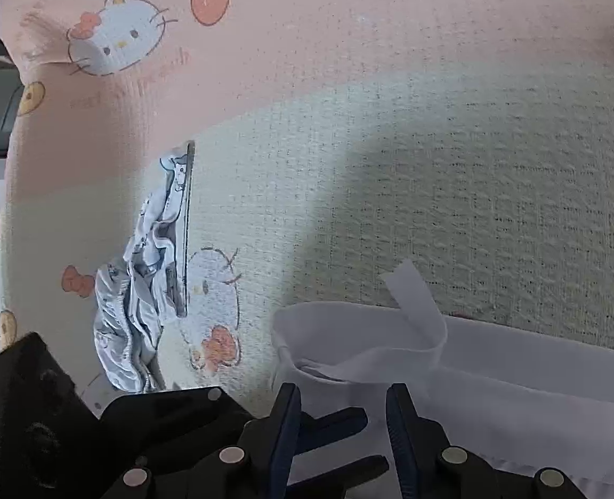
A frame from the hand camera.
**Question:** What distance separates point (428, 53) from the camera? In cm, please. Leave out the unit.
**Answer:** 13.1

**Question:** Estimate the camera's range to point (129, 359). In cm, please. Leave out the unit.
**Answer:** 28.4

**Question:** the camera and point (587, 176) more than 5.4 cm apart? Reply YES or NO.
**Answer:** YES

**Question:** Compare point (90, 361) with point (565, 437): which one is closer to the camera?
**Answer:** point (565, 437)

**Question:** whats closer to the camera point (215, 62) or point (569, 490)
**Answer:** point (569, 490)

